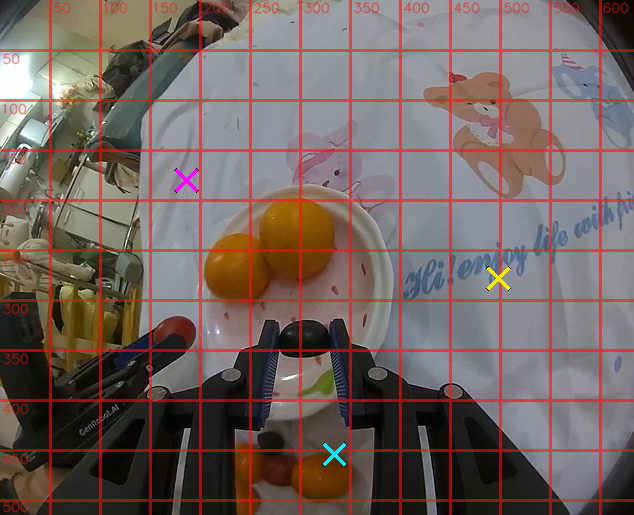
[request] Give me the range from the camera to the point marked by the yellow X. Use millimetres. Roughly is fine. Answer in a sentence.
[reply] The point marked by the yellow X has a depth from the camera of 120mm.
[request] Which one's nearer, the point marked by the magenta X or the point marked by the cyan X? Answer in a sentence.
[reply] Of the point marked by the magenta X and the point marked by the cyan X, the lower depth value goes to the point marked by the cyan X.
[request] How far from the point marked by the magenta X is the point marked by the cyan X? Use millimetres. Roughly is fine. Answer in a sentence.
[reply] Measured point to point, the point marked by the cyan X and the point marked by the magenta X are 398mm apart.
